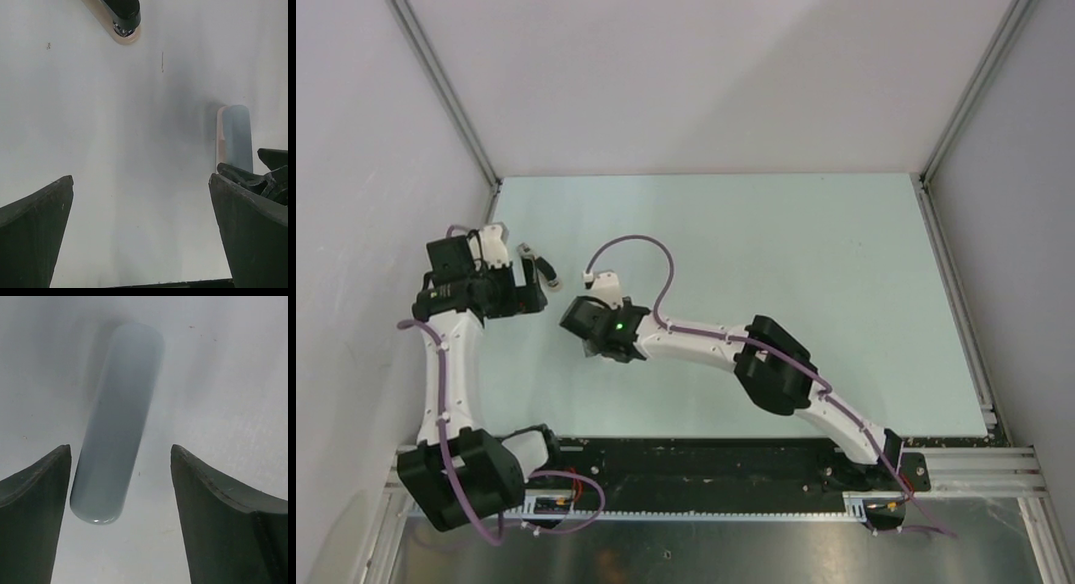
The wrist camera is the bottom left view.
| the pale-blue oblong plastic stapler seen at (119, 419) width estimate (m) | 0.031 |
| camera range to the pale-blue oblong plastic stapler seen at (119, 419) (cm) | 14.3 |
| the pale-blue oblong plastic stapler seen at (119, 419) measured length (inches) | 4.5 |
